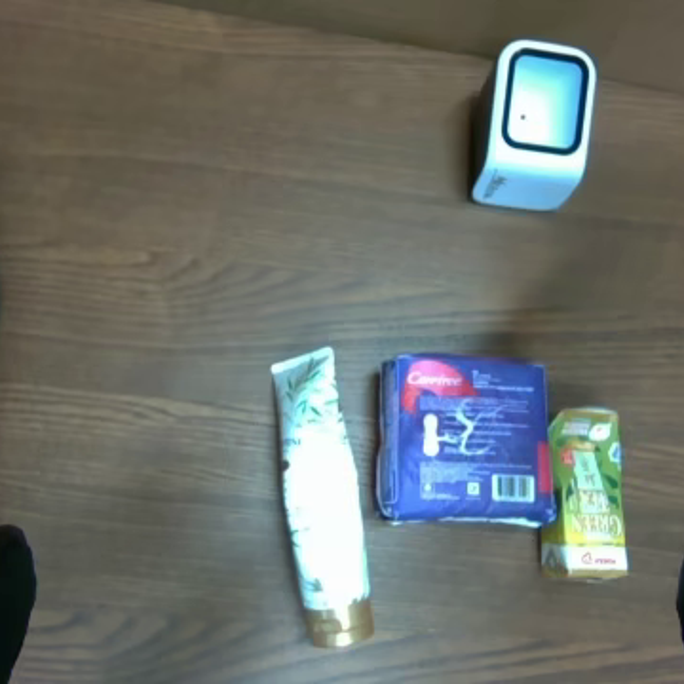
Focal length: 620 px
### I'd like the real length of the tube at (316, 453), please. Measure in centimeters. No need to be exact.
About 21 centimeters

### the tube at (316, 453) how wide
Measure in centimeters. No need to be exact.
About 5 centimeters

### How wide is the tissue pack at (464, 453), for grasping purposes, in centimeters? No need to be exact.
About 12 centimeters

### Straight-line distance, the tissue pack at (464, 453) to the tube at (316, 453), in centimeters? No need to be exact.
About 11 centimeters

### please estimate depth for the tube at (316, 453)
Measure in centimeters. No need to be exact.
About 45 centimeters

